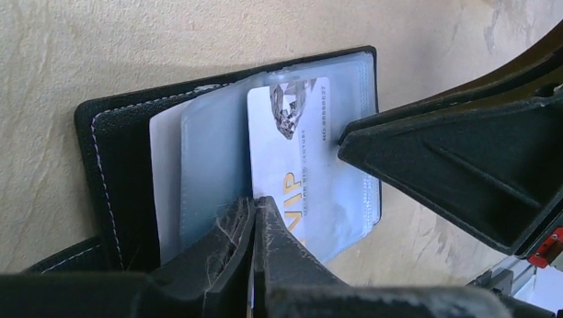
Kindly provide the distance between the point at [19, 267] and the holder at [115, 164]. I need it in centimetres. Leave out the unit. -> 3.7
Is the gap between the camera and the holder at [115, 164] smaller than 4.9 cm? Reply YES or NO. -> NO
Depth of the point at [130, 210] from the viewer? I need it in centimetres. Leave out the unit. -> 12.3
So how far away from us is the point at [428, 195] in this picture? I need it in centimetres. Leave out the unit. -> 16.9
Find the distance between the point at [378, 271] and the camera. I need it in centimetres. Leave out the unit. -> 26.6
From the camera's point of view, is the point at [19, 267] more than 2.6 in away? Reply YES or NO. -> YES
